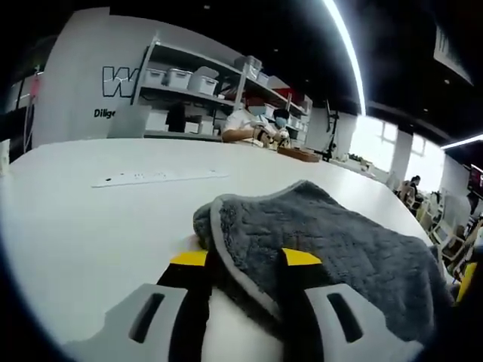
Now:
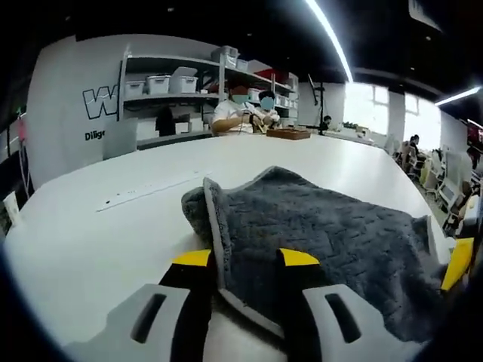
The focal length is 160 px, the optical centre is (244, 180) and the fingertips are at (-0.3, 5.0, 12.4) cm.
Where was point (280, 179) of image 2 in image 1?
[310, 194]
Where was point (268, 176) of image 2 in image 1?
[300, 188]
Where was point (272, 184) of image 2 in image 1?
[303, 197]
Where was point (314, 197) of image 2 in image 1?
[342, 218]
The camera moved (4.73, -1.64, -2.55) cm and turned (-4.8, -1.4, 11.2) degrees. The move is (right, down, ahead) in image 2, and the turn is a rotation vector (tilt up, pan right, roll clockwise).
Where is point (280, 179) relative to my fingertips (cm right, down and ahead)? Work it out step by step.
Match in image 1: (310, 194)
Lens distortion: small
Without the rotation = (310, 194) rotated by (4.8, 1.4, -11.2) degrees = (315, 167)
Disparity in x = 315 - 280 = 35 px
Pixels from centre = 315 - 244 = 71 px
Depth = (focal length * move right - pixels from centre * move ahead) / disparity = (160 * 4.73 - 71 * (-2.55)) / 35 = (756.8 - (-181.05)) / 35 = 937.85 / 35 = 26.8 cm
Right of the camera = (x - centre x) * depth / focal length = (280 - 244) * 26.8 / 160 = 6.0 cm
Down from the camera = (y - centre y) * depth / focal length = (179 - 180) * 26.8 / 160 = -0.2 cm
Offset = (right, down, depth) - fingertips = (6.0, -0.2, 26.8) - (-0.3, 5.0, 12.4) = (6.3, -5.2, 14.4) cm
Would closing now pinch that exact spot? no
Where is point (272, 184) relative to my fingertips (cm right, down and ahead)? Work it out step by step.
Match in image 1: (303, 197)
Lens distortion: too large to triangulate
Estimated depth ~ 27.0 cm
Right of the camera = (x - centre x) * depth / focal length = (272 - 244) * 27.0 / 160 = 4.7 cm
Down from the camera = (y - centre y) * depth / focal length = (184 - 180) * 27.0 / 160 = 0.7 cm
Offset = (right, down, depth) - fingertips = (4.7, 0.7, 27.0) - (-0.3, 5.0, 12.4) = (5.0, -4.3, 14.6) cm
Would closing now pinch that exact spot? no
